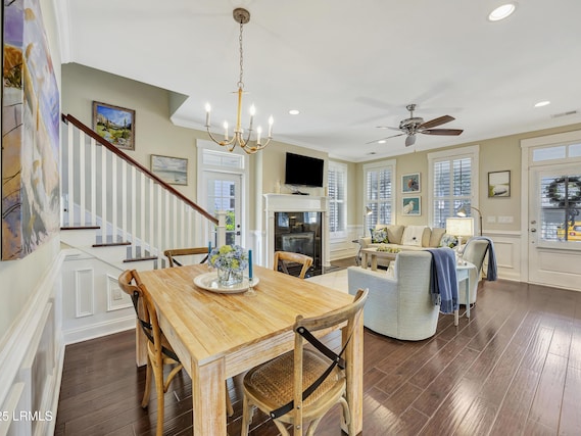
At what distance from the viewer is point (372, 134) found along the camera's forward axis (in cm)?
491

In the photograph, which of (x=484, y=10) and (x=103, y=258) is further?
(x=103, y=258)

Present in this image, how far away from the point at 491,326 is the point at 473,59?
277 centimetres

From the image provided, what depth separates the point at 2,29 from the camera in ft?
2.52

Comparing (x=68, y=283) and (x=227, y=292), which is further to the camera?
(x=68, y=283)

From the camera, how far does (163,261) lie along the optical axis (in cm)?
311

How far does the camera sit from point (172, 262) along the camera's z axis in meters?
2.55

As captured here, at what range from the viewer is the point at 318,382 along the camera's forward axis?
1.10 m

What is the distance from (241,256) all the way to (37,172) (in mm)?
1032

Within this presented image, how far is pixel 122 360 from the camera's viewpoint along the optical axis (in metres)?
2.24

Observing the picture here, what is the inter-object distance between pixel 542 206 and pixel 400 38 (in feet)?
13.6

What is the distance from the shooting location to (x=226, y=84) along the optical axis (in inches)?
117

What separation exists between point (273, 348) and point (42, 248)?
136 centimetres

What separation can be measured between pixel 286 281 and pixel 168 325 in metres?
0.82

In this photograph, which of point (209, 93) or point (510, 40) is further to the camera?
point (209, 93)

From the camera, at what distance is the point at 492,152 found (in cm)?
483

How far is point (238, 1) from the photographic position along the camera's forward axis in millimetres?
1814

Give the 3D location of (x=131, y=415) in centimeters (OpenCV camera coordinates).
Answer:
(-100, 123, 165)

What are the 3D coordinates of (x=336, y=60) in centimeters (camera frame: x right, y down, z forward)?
(45, -152, 249)

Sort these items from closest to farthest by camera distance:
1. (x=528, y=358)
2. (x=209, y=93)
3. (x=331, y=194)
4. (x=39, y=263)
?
(x=39, y=263) → (x=528, y=358) → (x=209, y=93) → (x=331, y=194)

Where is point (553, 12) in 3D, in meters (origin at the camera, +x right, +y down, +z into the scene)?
(1.93, -1.50, 1.83)

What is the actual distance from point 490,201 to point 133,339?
19.9 feet

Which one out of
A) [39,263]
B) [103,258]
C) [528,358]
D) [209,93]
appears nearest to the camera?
[39,263]
